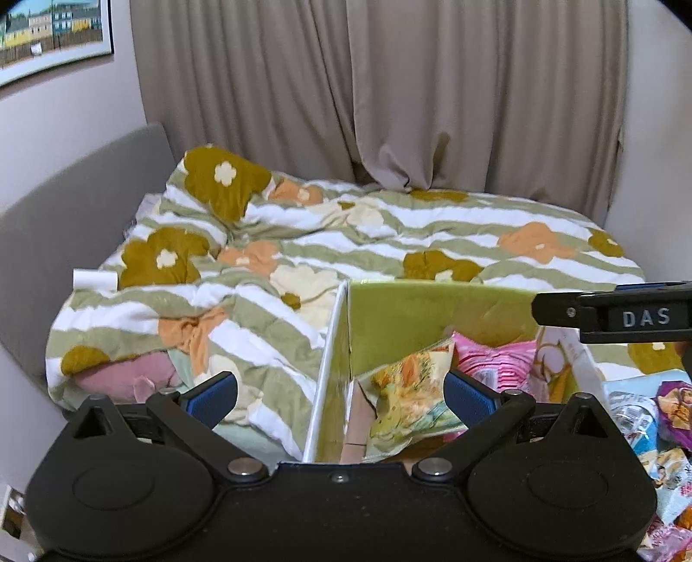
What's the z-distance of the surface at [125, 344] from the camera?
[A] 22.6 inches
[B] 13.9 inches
[A]
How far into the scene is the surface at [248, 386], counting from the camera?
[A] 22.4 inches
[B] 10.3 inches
[A]
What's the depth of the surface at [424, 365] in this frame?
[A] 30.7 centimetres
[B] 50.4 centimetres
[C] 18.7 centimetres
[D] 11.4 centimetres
[A]
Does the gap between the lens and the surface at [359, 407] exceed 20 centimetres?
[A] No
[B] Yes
[B]
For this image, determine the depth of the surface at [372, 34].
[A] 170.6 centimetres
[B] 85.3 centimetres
[B]
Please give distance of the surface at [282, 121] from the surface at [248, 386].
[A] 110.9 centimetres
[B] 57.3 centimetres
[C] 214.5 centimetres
[A]
